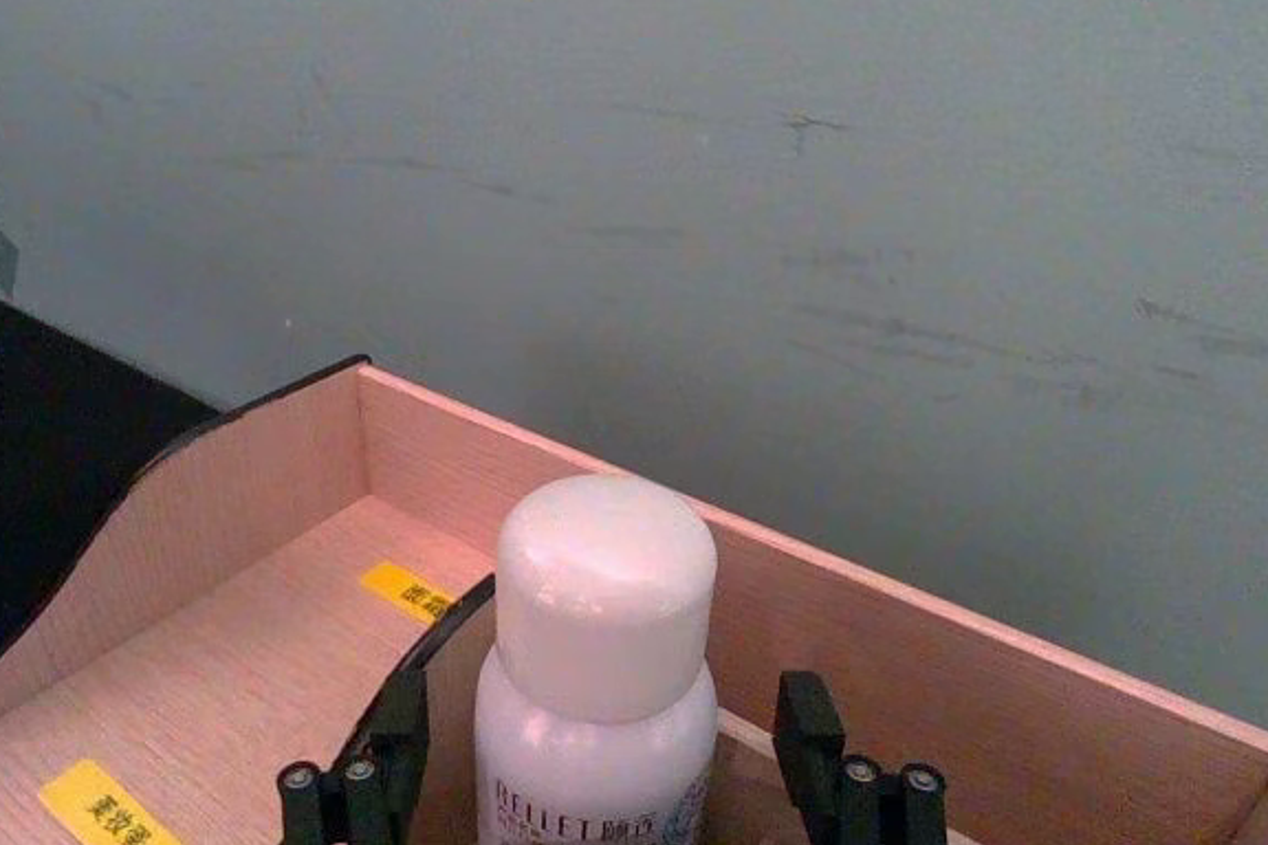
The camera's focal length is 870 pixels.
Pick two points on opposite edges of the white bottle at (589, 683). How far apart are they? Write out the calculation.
Actual span ≈ 4.1 cm
Endpoints: (478, 683), (712, 683)
Span in pixels = 712 − 478 = 234 px
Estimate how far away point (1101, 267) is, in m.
0.241
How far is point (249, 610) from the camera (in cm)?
27.3
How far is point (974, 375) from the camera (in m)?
0.273
